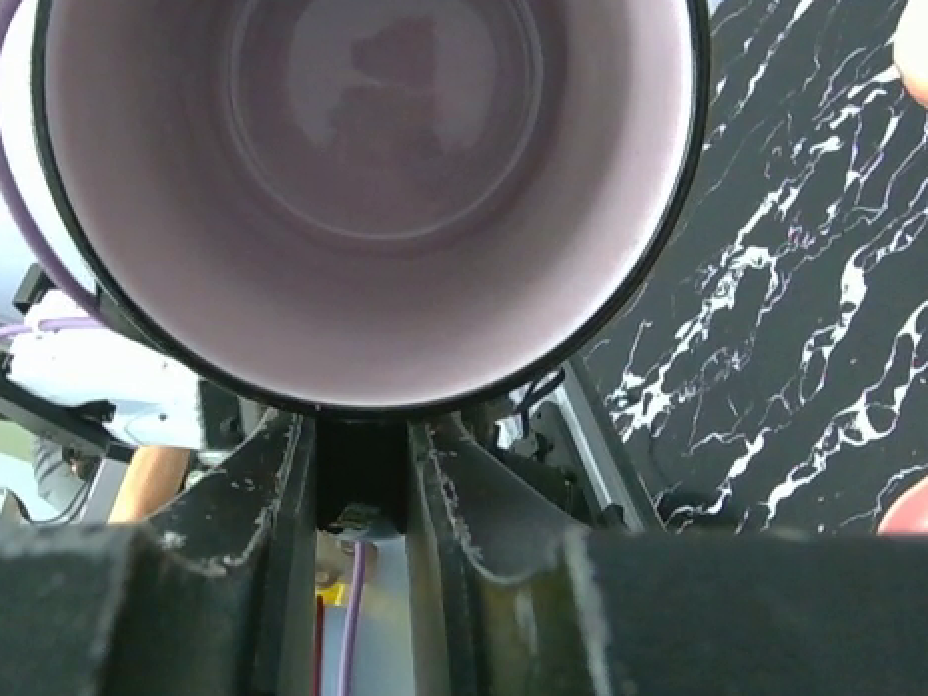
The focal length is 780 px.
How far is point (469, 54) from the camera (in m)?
0.130
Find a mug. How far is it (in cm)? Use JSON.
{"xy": [372, 48], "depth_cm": 13.0}
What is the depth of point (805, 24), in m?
0.529
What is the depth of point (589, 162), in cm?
11.4
